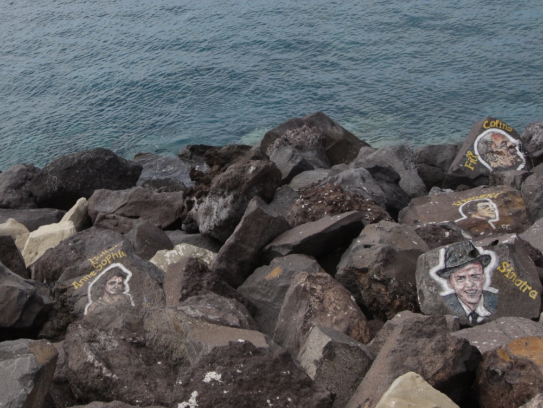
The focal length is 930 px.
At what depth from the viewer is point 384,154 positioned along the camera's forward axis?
24.3 ft

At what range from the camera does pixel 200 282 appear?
4.49 m

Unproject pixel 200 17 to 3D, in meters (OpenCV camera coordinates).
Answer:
(-0.87, -2.31, 11.37)

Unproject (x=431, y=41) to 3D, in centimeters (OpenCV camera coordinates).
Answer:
(169, -176, 1029)

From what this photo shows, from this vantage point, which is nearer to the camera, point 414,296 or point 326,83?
point 414,296

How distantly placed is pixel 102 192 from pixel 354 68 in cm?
412

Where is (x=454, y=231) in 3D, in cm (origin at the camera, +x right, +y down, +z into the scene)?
(96, 14, 523)

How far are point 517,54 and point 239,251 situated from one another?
5.75 meters

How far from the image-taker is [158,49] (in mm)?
10748

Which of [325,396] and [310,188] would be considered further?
[310,188]

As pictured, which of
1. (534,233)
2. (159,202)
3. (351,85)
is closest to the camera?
(534,233)

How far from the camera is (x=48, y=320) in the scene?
182 inches

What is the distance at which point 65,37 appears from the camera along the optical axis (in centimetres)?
1121

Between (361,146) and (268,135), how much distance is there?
807 millimetres

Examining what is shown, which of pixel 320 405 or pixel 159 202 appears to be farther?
pixel 159 202

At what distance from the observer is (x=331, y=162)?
8069 millimetres

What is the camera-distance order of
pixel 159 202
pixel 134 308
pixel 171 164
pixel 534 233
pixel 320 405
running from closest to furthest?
pixel 320 405
pixel 134 308
pixel 534 233
pixel 159 202
pixel 171 164

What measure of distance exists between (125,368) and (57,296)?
4.34ft

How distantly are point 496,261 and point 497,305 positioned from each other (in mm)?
206

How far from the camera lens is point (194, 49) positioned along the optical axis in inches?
419

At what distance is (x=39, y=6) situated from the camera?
12.1 m

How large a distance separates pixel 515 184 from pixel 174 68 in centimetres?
470

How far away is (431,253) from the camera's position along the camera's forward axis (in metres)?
4.62
